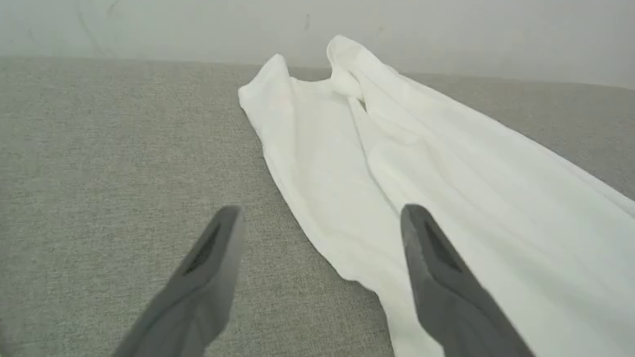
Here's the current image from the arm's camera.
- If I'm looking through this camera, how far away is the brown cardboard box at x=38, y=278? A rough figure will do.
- no brown cardboard box in this image
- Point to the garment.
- x=471, y=201
